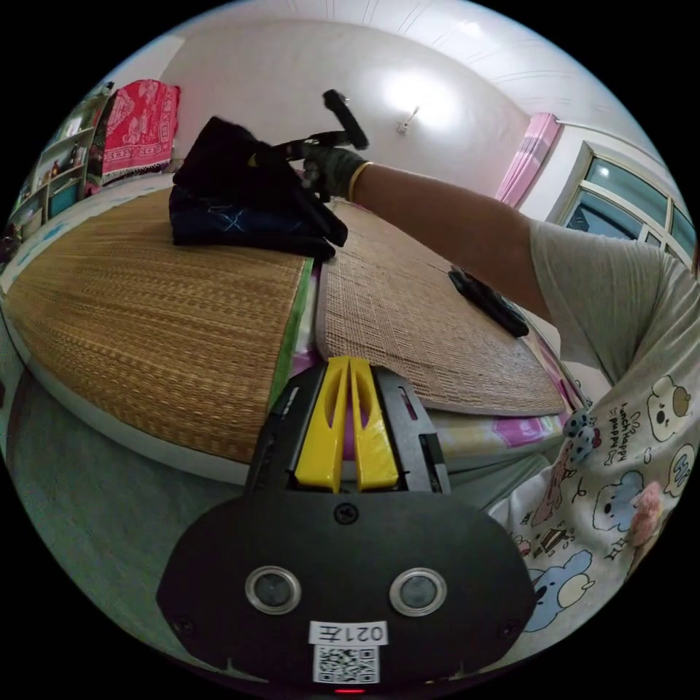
[INFO] range to the spot at column 331, row 332 (centimeters): 31.5
[INFO] true distance the spot at column 243, row 399 to the spot at column 369, row 220 (centimeters): 143.5
[INFO] the spot at column 199, row 320–the spot at column 308, row 230 distance (centimeters): 35.1
[INFO] closer: the spot at column 243, row 399 or the spot at column 308, row 230: spot at column 243, row 399
